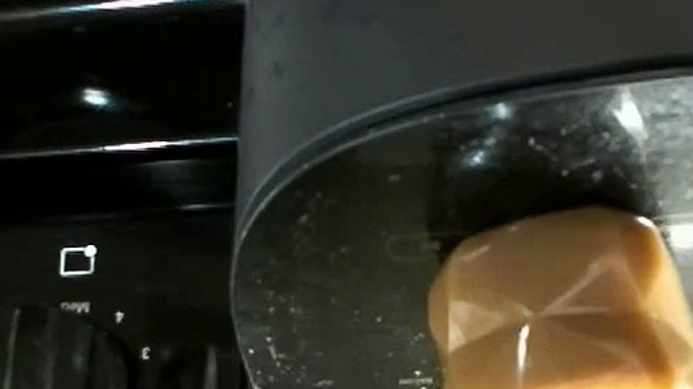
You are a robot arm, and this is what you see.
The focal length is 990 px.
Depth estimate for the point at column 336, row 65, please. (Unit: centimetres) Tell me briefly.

The point at column 336, row 65 sits about 28.3 centimeters away.

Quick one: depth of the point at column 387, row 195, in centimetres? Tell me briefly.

I'd estimate 27.3 centimeters.

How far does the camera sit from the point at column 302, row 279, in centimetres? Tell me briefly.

Roughly 30.0 centimeters.

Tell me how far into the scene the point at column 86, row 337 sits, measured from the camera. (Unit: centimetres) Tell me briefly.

Estimated at 38.6 centimeters.

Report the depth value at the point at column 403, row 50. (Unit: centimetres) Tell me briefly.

The depth is 27.1 centimeters.

